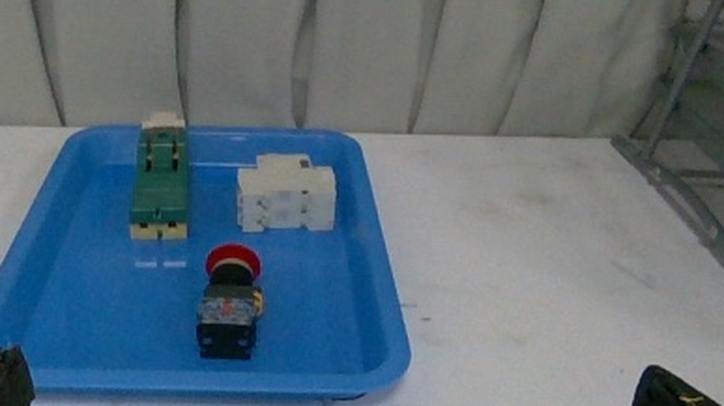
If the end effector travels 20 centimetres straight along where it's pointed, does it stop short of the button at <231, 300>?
yes
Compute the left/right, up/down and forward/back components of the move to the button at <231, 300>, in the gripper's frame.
left: 21 millimetres / down: 218 millimetres / forward: 297 millimetres
